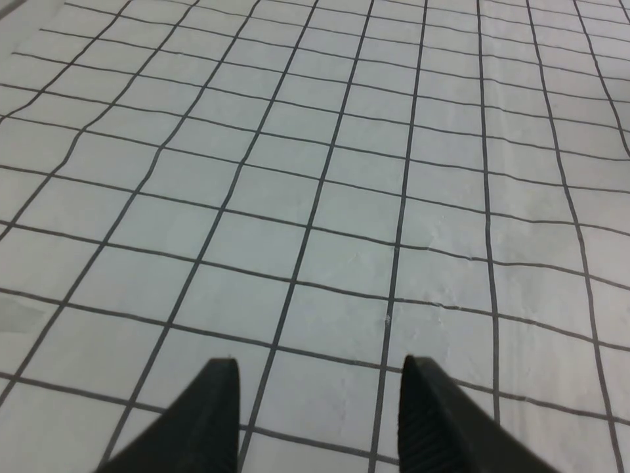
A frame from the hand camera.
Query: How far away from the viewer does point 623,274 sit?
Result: 317 mm
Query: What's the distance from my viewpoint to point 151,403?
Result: 235 mm
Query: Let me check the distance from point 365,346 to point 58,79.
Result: 288 mm
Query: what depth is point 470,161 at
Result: 380 mm
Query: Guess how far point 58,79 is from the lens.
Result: 404 mm
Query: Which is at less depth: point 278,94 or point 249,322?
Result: point 249,322
